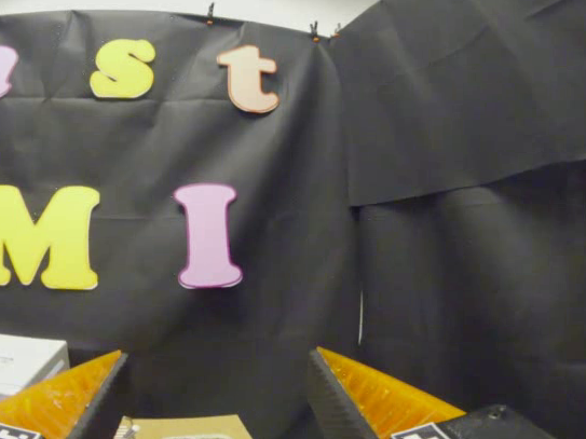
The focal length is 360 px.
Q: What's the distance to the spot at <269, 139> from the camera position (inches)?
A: It's about 38.0 in away.
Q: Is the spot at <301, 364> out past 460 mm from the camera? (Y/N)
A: Y
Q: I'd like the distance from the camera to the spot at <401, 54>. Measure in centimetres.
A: The spot at <401, 54> sits about 88.5 cm away.
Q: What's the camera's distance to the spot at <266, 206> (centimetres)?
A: Estimated at 93.5 cm.
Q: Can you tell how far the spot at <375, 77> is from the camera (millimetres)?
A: I'd estimate 979 mm.
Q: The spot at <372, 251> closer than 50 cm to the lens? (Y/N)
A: N
